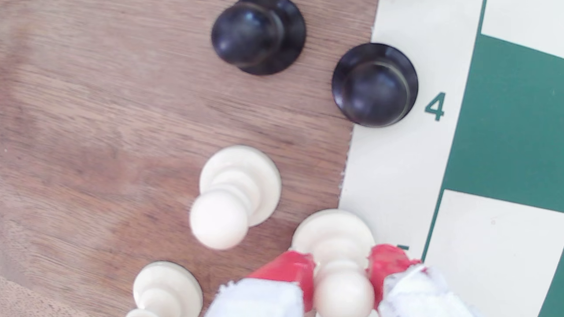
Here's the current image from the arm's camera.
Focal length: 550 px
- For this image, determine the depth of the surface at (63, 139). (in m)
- About 0.129 m.
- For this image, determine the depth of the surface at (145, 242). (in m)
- About 0.133 m.
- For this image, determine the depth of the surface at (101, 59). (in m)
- About 0.123 m.
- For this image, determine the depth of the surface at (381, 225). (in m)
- About 0.124 m.
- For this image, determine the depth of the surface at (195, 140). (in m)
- About 0.125 m.
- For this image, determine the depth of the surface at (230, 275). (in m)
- About 0.132 m.
